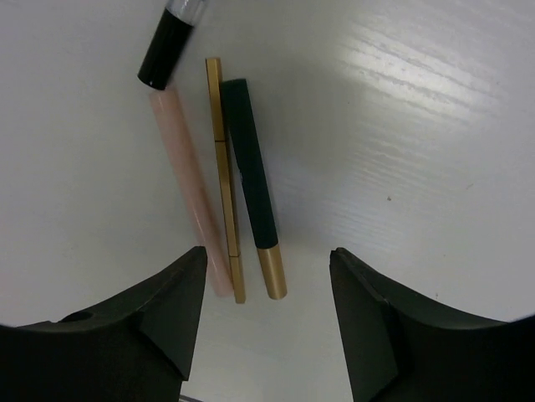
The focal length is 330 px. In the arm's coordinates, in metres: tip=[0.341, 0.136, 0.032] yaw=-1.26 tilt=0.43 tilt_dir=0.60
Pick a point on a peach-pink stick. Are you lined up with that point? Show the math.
Peach-pink stick: at (165, 105)
Spot straight below the gripper: (278, 207)
Offset right in the picture ≈ -0.057 m
Offset up in the picture ≈ 0.058 m
Picture right, in the arm's axes = (cos(yaw), sin(yaw)) = (cos(-1.26), sin(-1.26)) = (0.306, -0.952)
Picture up, in the arm's axes = (-sin(yaw), cos(yaw)) = (0.952, 0.306)
Move = offset right × picture right + offset up × picture up = -0.057 × (0.306, -0.952) + 0.058 × (0.952, 0.306) = (0.038, 0.072) m
Goal = tip + move = (0.341, 0.136) + (0.038, 0.072) = (0.379, 0.208) m
Distance to move = √(0.038² + 0.072²) = 0.081 m
Lined up (within 0.02 m)? 0.081 ≥ 0.02, so no
